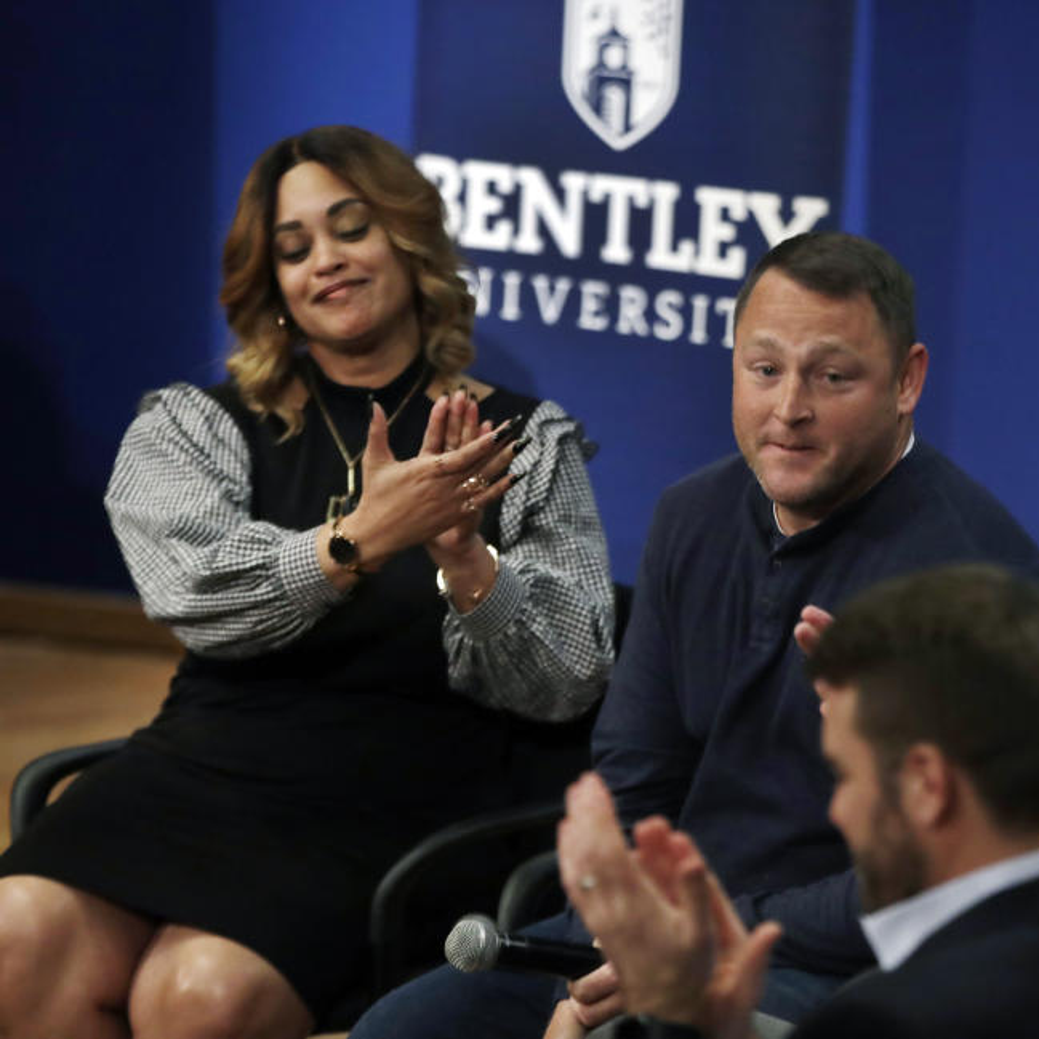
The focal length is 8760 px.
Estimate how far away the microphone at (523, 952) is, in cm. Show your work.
Opposite edges: (444, 943), (602, 954)
Actual span parallel to the image plane ≈ 12.8 cm
Apparent span = √((602 - 444)² + (954 - 943)²) = 158 px
Depth = focal length × actual span / apparent span = 8760 × 12.8 / 158 = 709.7 cm
